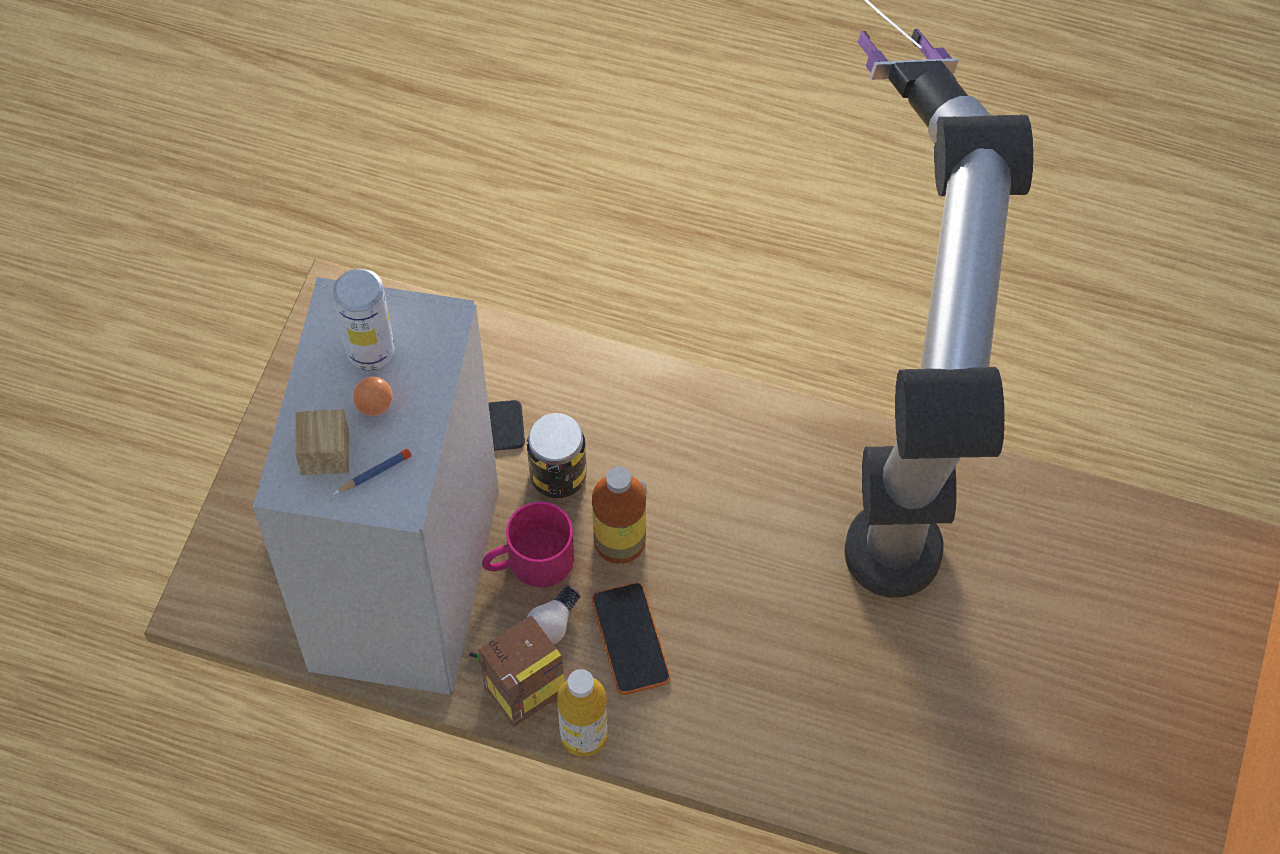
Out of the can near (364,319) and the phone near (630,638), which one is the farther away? phone
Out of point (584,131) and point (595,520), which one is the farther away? point (584,131)
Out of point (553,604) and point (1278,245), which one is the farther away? point (1278,245)
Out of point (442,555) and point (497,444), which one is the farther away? point (497,444)
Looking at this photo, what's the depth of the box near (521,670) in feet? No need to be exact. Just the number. 9
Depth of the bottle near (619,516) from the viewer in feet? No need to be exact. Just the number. 9
